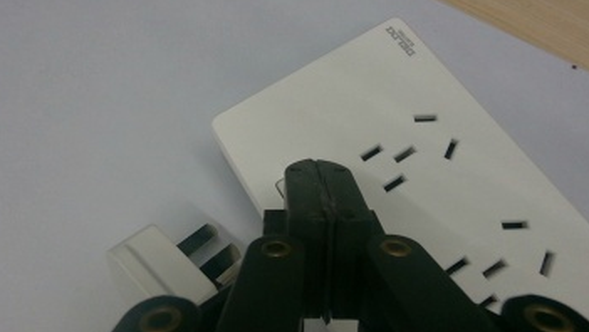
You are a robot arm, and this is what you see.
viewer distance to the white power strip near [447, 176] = 12.1 cm.
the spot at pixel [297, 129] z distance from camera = 12.9 cm.
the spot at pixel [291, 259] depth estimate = 6.8 cm.
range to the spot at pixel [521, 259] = 11.2 cm.
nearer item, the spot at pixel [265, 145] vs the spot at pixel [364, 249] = The spot at pixel [364, 249].
